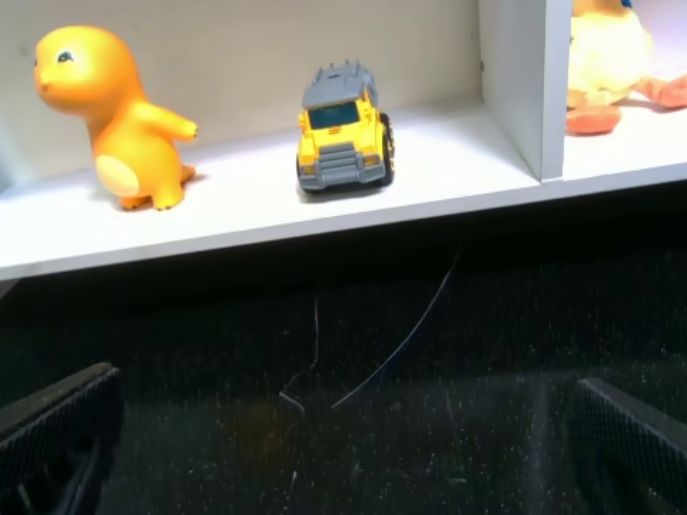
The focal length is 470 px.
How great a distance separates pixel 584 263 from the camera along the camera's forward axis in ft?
1.16

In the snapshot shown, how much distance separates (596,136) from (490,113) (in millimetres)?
97

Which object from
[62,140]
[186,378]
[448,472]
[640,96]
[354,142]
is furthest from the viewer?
[62,140]

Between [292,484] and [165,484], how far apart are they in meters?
0.08

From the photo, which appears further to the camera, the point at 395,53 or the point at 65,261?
the point at 395,53

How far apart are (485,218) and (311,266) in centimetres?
16.7

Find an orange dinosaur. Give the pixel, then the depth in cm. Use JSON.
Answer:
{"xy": [109, 115], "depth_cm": 32.3}

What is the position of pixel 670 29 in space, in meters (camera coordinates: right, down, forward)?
(0.259, -0.181, 0.379)

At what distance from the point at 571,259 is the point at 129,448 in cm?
34.1

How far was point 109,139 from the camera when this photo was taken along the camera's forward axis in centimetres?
33.1

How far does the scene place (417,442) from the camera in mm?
256

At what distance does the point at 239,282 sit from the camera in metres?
0.42

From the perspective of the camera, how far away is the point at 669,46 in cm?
38.7

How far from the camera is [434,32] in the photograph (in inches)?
16.40

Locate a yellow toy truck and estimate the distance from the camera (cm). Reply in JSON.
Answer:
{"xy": [345, 126], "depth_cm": 29.9}

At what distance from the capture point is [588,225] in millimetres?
392

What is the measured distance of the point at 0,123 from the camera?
0.48 m

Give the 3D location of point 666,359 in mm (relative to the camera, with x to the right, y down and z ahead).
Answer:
(183, 58, 271)

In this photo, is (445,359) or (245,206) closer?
(445,359)
